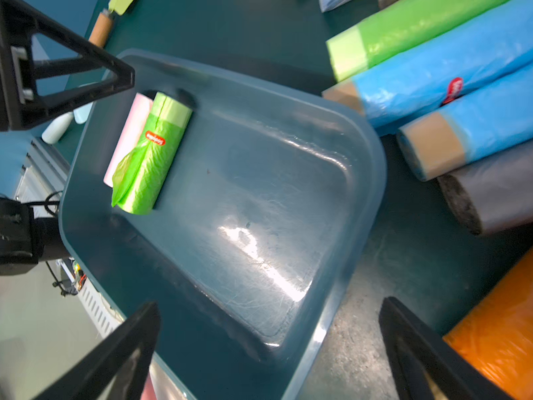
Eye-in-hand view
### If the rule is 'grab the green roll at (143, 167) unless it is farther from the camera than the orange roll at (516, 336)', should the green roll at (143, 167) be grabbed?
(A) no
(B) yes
(A) no

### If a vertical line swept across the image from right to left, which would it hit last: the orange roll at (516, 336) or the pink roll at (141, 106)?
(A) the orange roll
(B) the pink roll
(B) the pink roll

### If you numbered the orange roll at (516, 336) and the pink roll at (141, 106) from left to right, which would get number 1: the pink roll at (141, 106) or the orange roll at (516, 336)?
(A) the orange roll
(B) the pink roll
(B) the pink roll

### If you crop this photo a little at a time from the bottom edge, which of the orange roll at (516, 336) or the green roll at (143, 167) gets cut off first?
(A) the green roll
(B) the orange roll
(B) the orange roll

